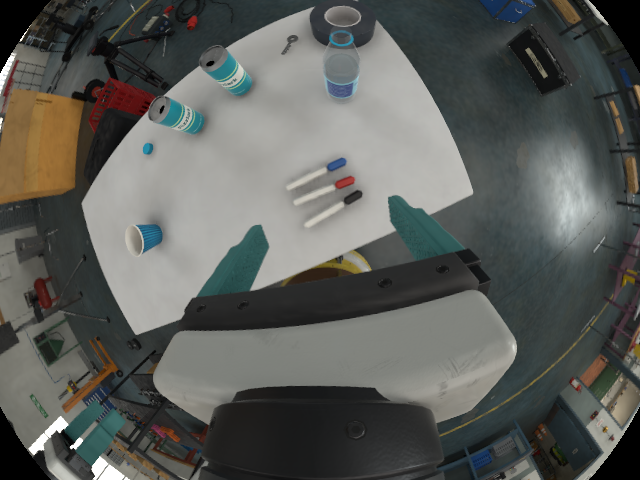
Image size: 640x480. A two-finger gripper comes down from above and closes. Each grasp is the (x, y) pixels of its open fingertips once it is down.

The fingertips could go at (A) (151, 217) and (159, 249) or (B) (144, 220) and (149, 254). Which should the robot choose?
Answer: B

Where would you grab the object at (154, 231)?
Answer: [[145, 220], [152, 252]]

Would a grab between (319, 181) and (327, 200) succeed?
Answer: Yes

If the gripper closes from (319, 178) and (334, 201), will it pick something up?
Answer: No

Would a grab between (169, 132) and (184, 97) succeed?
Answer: No

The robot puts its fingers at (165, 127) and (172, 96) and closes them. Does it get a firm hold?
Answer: Yes

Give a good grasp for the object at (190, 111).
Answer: [[159, 129], [175, 95]]

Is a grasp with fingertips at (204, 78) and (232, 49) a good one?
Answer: Yes

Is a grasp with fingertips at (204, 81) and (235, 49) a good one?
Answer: Yes

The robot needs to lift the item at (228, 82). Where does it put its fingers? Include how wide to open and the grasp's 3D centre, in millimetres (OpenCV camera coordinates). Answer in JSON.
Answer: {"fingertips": [[204, 78], [234, 50]], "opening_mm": 78, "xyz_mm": [-190, -332, 284]}

